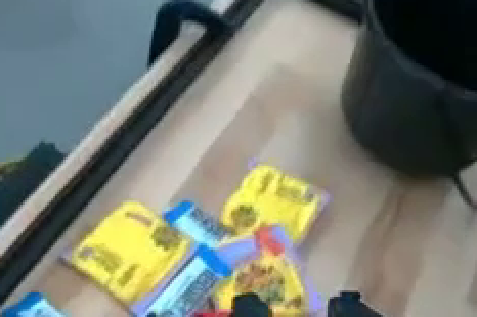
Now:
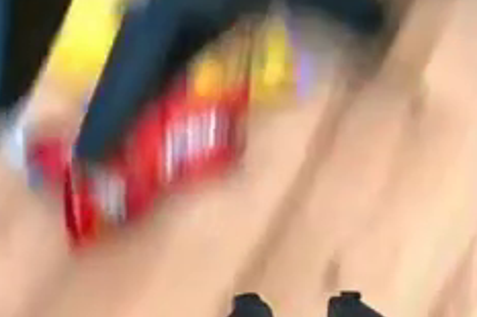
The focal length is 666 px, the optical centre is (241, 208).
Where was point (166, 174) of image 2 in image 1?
out of view
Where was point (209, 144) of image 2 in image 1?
out of view
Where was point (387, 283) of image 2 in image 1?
out of view
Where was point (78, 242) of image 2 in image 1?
out of view
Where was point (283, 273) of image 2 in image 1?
out of view
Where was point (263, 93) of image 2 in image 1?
out of view
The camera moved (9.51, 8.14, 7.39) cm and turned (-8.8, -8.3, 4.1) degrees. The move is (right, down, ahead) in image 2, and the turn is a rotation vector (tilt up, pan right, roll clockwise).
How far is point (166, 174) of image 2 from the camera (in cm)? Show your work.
In image 1: out of view, so can't triangulate
Depth by eye ~ 41.2 cm
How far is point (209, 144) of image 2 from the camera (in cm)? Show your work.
In image 1: out of view, so can't triangulate
Depth by eye ~ 41.4 cm
